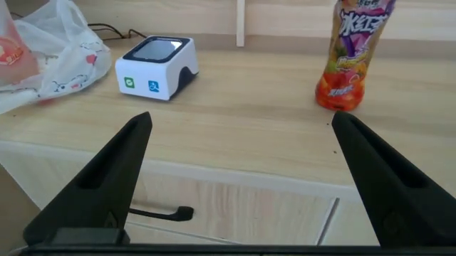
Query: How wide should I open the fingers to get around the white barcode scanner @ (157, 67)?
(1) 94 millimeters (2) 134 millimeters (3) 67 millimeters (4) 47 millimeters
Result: (2) 134 millimeters
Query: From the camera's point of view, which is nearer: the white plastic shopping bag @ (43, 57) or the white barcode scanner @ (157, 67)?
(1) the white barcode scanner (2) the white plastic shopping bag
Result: (1) the white barcode scanner
